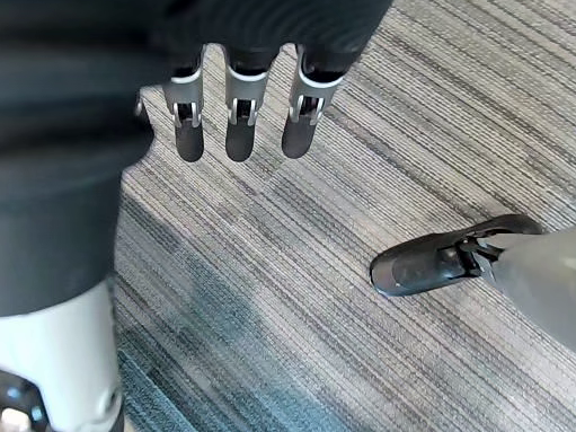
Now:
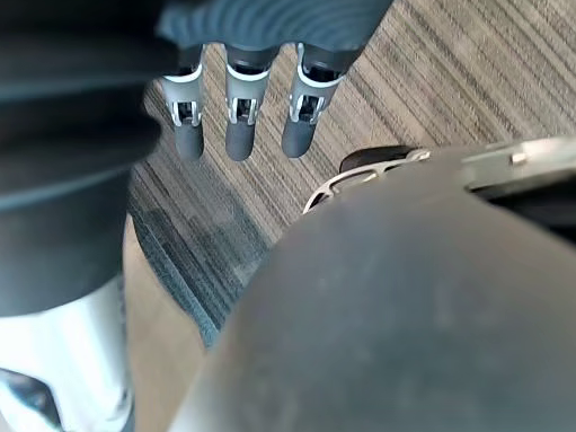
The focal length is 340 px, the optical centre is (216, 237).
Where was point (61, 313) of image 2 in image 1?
on the gripper
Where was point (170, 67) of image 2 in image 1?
on the gripper
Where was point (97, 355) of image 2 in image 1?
moved
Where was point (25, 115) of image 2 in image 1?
on the gripper
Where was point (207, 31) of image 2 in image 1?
on the gripper
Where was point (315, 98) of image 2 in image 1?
on the gripper
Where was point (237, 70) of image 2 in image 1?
on the gripper
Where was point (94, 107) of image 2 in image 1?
on the gripper
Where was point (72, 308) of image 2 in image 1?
on the gripper
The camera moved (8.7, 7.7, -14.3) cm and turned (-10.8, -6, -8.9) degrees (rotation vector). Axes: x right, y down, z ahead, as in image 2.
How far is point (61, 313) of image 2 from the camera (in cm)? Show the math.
Match in image 1: it moves with the camera, so can't triangulate
Depth by eye ≈ 6.6 cm
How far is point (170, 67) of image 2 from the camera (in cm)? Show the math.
Match in image 1: it moves with the camera, so can't triangulate
Depth by eye ≈ 5.9 cm
